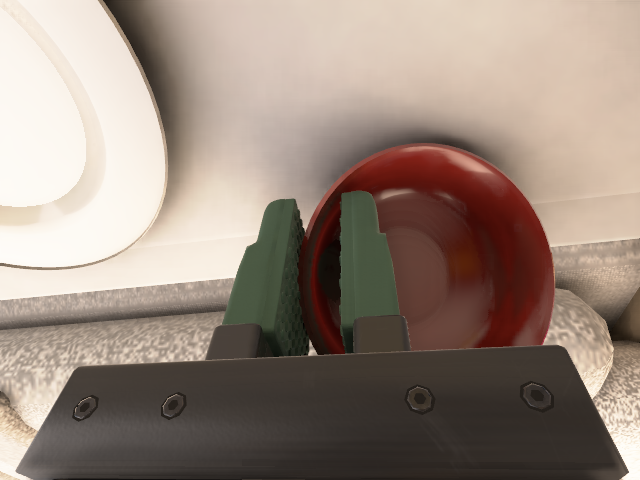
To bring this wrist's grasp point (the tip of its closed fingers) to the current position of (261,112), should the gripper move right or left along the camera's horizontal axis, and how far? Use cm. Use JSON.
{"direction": "left", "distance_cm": 2.3}

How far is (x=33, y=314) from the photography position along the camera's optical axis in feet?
2.00

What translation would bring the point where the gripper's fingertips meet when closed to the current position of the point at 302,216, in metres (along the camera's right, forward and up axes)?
(-0.010, 0.025, 0.009)

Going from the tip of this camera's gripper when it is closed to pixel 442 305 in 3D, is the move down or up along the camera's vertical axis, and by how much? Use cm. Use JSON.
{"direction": "down", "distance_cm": 2.8}

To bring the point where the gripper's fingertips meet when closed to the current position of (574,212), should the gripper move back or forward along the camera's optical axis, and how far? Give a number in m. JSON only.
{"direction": "forward", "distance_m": 0.021}

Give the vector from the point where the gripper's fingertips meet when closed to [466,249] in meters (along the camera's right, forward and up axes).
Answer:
(0.058, 0.017, -0.005)

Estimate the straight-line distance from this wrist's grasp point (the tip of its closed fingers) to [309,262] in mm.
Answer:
19

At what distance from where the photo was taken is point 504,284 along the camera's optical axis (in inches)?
5.56

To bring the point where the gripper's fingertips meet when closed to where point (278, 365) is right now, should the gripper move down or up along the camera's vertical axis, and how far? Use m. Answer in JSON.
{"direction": "down", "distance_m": 0.025}

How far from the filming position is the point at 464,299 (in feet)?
0.48

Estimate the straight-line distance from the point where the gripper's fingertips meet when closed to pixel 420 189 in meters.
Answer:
0.04

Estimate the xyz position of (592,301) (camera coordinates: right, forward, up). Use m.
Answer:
(0.405, 0.532, -0.091)

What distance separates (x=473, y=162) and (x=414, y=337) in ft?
0.23

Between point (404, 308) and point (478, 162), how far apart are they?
0.06 m

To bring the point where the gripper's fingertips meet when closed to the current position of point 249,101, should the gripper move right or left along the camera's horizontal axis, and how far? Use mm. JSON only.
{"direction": "left", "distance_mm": 27}

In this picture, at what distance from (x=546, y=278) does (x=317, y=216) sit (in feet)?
0.28

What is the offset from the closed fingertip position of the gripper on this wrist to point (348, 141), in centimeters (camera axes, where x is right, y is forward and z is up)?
(0.8, 0.1, 3.5)

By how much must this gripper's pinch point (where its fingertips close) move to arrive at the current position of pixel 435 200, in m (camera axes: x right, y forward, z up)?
(0.044, 0.014, 0.015)

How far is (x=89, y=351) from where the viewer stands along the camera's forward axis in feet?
1.71

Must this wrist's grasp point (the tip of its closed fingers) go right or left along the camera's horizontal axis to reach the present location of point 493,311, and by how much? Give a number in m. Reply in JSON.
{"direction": "right", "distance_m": 0.066}
